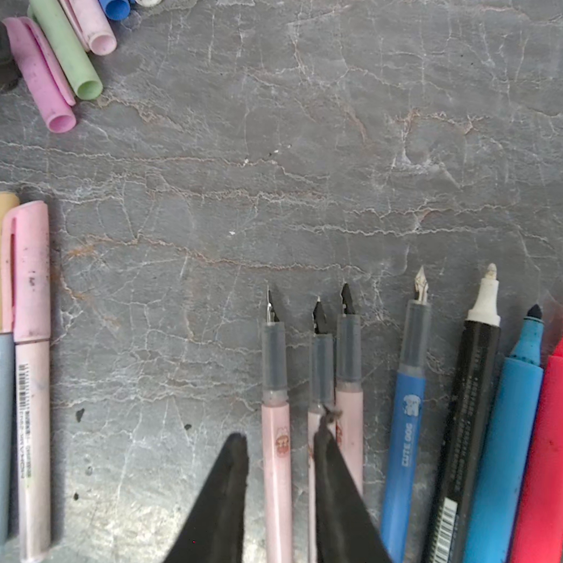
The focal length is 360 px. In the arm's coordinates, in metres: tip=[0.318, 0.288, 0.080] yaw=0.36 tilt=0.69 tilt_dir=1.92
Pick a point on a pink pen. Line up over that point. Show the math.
Pink pen: pixel (276, 412)
Spot straight below the gripper: (274, 413)
Offset right in the image ≈ 0.001 m
Offset up in the image ≈ 0.001 m
Image right, in the arm's axes = (cos(yaw), sin(yaw)) = (cos(0.36), sin(0.36)) = (0.936, 0.352)
Image up, in the arm's axes = (-sin(yaw), cos(yaw)) = (-0.352, 0.936)
Move = offset right * image right + offset up * image up = 0.001 * (0.936, 0.352) + 0.001 * (-0.352, 0.936) = (0.001, 0.001) m
New position = tip + move = (0.318, 0.288) + (0.001, 0.001) = (0.319, 0.289) m
Length of the move = sqrt(0.001^2 + 0.001^2) = 0.001 m
Lined up before the move (within 0.02 m)? 0.001 < 0.02, so yes
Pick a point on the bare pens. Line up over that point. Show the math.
Bare pens: pixel (409, 412)
Spot straight below the gripper: (274, 413)
Offset right in the image ≈ 0.057 m
Offset up in the image ≈ 0.001 m
Image right, in the arm's axes = (cos(yaw), sin(yaw)) = (cos(0.36), sin(0.36)) = (0.936, 0.352)
Image up, in the arm's axes = (-sin(yaw), cos(yaw)) = (-0.352, 0.936)
Move = offset right * image right + offset up * image up = 0.057 * (0.936, 0.352) + 0.001 * (-0.352, 0.936) = (0.053, 0.021) m
New position = tip + move = (0.318, 0.288) + (0.053, 0.021) = (0.371, 0.309) m
Length of the move = sqrt(0.053^2 + 0.021^2) = 0.057 m
Lined up before the move (within 0.02 m)? 0.057 >= 0.02, so no
